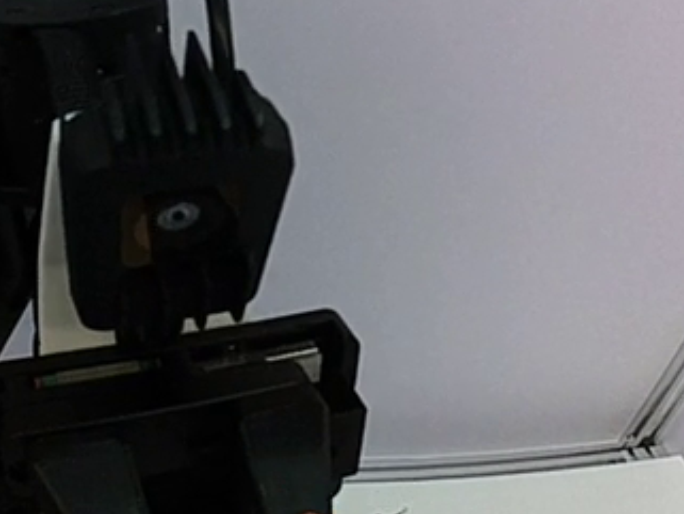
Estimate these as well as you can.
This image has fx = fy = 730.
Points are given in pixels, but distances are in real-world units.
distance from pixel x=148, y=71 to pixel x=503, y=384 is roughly 67 cm
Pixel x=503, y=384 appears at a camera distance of 73 cm.
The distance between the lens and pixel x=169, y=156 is 10 cm.
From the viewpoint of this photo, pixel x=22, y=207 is 21 cm away.
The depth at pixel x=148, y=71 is 11 cm.
